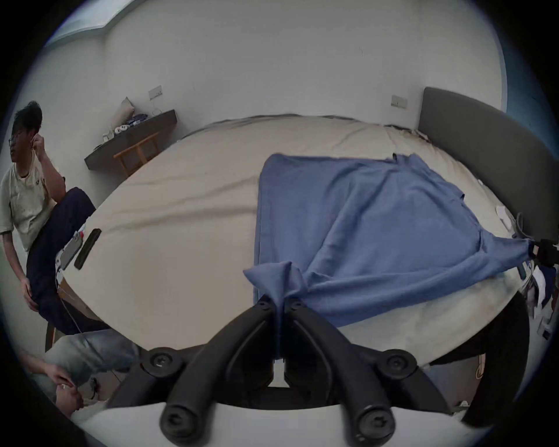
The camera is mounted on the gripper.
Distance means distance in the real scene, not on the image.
How far is point <136, 188> away from point <266, 312>? They're about 68.2 centimeters apart.
how far away is point <250, 330> from the camera in this shot Maybe 6.9 centimeters.
Please estimate how far point <146, 268> lies from point <356, 259>. Roughly 35.1 centimeters in a straight line.
Which sits in front relative to the camera, point <284, 234> or point <136, 188>? It's point <284, 234>.
In this picture, how far from the camera is point <146, 268>? Looks like 22.7 centimeters.
Check the photo: how much farther is point <387, 149> than point <266, 312>? Roughly 50.2 centimeters.
Along the viewing direction, how far away is point <356, 259>? I'd estimate 22.3 centimeters.
